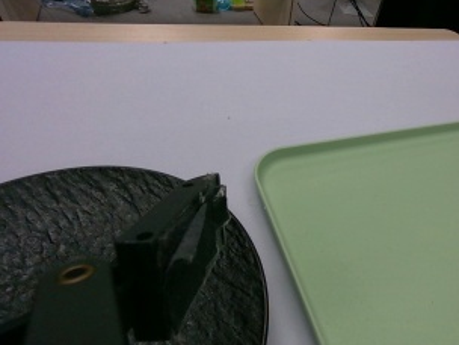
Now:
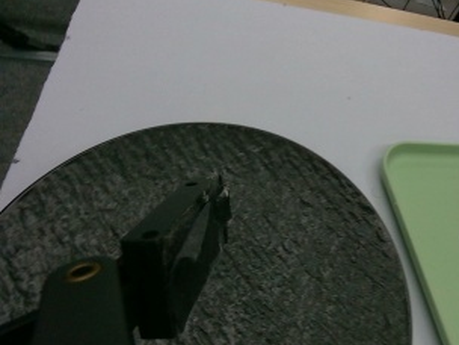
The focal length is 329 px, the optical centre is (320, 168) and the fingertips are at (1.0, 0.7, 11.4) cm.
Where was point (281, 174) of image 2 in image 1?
[142, 204]
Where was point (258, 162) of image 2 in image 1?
[117, 197]
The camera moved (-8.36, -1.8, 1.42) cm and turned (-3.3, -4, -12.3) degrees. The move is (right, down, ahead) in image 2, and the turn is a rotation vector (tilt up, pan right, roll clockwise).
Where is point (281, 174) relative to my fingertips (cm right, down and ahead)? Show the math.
Match in image 1: (142, 204)
Lens distortion: small
Corrected for the turn = (142, 204) rotated by (3.3, 4, 12.3) degrees = (169, 149)
Disparity in x = 169 - 281 = -112 px
Pixels from centre = 169 - 320 = -151 px
Depth = (focal length · move right - pixels from centre · move ahead) / disparity = (329 · (-8.36) - (-151) · 1.42) / (-112) = (-2750.44 - (-214.42)) / (-112) = -2536.02 / (-112) = 22.6 cm
Right of the camera = (x - centre x) · depth / focal length = (281 - 320) · 22.6 / 329 = -2.7 cm
Down from the camera = (y - centre y) · depth / focal length = (174 - 168) · 22.6 / 329 = 0.4 cm
Offset = (right, down, depth) - fingertips = (-2.7, 0.4, 22.6) - (1.0, 0.7, 11.4) = (-3.7, -0.3, 11.2) cm
Between the fingers? no
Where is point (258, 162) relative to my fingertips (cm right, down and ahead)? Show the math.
Match in image 1: (117, 197)
Lens distortion: small
Corrected for the turn = (117, 197) rotated by (3.3, 4, 12.3) degrees = (148, 138)
Disparity in x = 148 - 258 = -110 px
Pixels from centre = 148 - 320 = -172 px
Depth = (focal length · move right - pixels from centre · move ahead) / disparity = (329 · (-8.36) - (-172) · 1.42) / (-110) = (-2750.44 - (-244.24)) / (-110) = -2506.2 / (-110) = 22.8 cm
Right of the camera = (x - centre x) · depth / focal length = (258 - 320) · 22.8 / 329 = -4.3 cm
Down from the camera = (y - centre y) · depth / focal length = (162 - 168) · 22.8 / 329 = -0.4 cm
Offset = (right, down, depth) - fingertips = (-4.3, -0.4, 22.8) - (1.0, 0.7, 11.4) = (-5.3, -1.1, 11.4) cm
Between the fingers? no
